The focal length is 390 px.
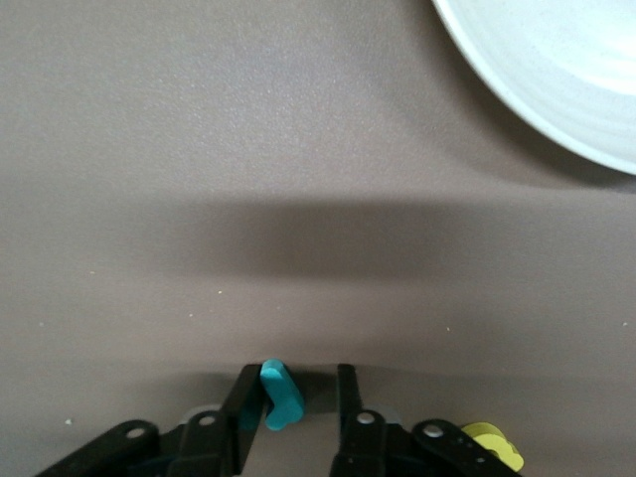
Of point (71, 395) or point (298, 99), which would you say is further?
point (71, 395)

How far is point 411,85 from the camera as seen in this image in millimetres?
135

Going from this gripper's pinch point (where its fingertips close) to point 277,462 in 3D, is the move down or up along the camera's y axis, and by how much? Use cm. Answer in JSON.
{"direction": "down", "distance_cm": 3.1}

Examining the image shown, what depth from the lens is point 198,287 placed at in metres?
0.148

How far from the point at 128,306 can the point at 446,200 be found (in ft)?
0.421

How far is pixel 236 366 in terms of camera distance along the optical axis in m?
0.154

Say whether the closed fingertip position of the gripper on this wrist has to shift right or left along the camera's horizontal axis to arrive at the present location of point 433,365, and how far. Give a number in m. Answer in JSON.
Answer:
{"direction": "right", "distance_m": 0.056}

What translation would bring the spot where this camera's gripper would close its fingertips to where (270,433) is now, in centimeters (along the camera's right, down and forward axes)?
(-1.1, 1.8, -0.4)

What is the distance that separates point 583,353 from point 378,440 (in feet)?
0.340

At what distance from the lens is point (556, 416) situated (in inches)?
6.29

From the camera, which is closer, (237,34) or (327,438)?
(237,34)

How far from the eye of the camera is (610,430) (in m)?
0.161

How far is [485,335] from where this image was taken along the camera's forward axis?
15.3 centimetres

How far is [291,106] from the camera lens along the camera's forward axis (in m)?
0.136

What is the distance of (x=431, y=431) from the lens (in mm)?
107

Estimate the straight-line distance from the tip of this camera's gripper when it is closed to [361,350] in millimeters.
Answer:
34

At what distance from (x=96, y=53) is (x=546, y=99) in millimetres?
152

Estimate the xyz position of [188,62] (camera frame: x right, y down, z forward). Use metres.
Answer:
(-0.046, -0.063, 0.133)

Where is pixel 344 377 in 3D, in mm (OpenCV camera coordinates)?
(9, 52, 148)

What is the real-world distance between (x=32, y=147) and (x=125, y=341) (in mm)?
79

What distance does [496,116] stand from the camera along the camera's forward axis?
0.137m

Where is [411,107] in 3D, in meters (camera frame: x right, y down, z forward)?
(0.032, -0.048, 0.136)

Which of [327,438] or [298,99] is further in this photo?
[327,438]

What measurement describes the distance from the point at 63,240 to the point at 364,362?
0.410ft

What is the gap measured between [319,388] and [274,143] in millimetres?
98
